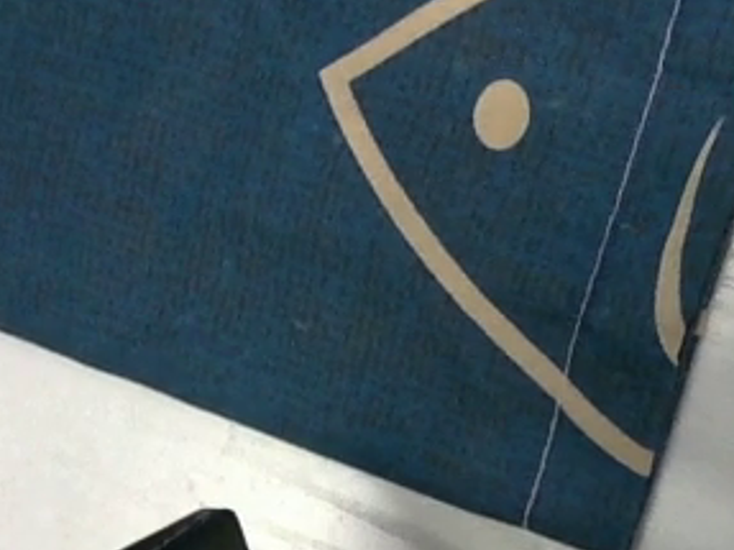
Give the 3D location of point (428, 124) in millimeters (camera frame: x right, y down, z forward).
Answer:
(11, -25, 174)

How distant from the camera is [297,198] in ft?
0.599

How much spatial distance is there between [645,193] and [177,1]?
0.297 feet

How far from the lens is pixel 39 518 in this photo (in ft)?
0.666

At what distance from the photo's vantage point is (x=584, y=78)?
0.540 ft

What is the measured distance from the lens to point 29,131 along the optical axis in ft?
0.667

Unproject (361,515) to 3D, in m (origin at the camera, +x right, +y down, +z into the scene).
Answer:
(-0.001, 0.043, 0.178)

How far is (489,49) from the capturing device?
0.560ft

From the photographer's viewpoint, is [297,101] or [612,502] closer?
[612,502]

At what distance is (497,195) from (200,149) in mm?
55

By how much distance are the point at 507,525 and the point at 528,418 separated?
0.063ft

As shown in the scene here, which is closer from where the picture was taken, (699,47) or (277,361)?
(699,47)

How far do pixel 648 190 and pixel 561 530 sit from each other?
0.058 metres

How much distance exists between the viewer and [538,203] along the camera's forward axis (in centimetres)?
16.7

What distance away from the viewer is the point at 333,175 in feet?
0.592

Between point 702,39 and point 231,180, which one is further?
point 231,180

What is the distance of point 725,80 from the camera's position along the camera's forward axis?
157 mm

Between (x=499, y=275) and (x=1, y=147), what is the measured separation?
99 mm

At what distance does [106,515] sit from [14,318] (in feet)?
0.135

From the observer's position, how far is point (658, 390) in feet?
0.521

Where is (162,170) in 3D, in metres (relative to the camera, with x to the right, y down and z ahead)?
(-0.036, -0.018, 0.193)
